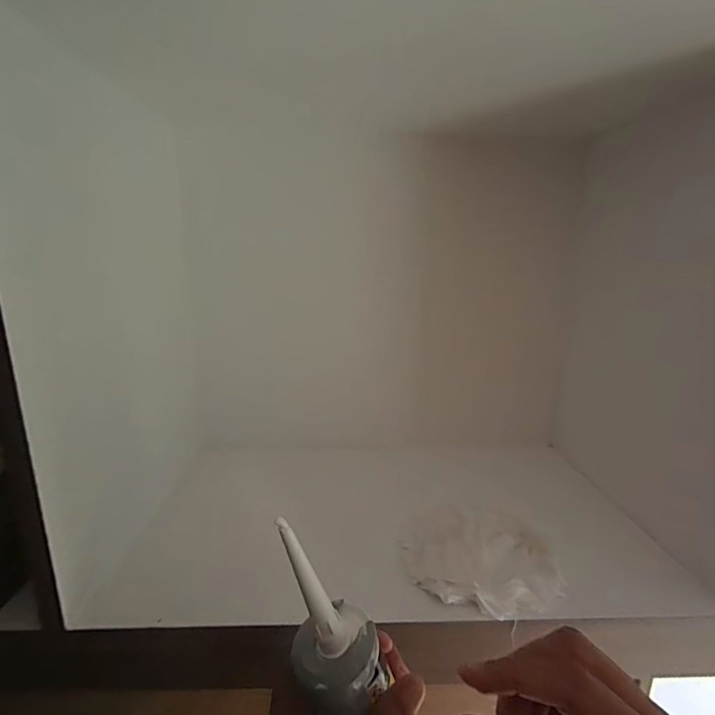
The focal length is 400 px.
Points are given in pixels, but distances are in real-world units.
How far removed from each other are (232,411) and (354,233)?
1.244ft

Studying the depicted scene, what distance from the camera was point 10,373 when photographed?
0.313m

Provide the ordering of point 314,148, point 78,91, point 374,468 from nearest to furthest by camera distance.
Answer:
point 78,91, point 314,148, point 374,468

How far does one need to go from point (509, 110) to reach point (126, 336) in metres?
0.666

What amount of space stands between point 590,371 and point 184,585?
2.265 feet

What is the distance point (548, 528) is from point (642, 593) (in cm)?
13.8

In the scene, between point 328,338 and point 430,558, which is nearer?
point 430,558

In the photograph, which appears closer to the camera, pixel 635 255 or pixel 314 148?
pixel 635 255

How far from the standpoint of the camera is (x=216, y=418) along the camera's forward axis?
645 millimetres

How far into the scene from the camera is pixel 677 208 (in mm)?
532

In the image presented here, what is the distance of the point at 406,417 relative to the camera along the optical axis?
0.754m

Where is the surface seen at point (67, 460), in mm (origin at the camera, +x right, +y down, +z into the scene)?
(-337, 120, 470)

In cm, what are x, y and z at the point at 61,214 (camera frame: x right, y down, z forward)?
(-29.4, -14.2, 40.1)

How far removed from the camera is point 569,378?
0.657 m

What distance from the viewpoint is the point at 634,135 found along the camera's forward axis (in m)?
0.565

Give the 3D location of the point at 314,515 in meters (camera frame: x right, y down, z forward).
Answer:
(-0.075, 0.274, 0.700)

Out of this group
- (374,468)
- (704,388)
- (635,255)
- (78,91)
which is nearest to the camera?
(78,91)

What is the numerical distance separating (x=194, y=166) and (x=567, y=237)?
0.580 metres

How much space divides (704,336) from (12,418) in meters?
0.727

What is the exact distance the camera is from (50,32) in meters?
0.353

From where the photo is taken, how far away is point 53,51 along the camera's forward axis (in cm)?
35.8

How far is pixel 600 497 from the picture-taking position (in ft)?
1.898

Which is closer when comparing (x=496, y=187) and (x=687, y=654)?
(x=687, y=654)
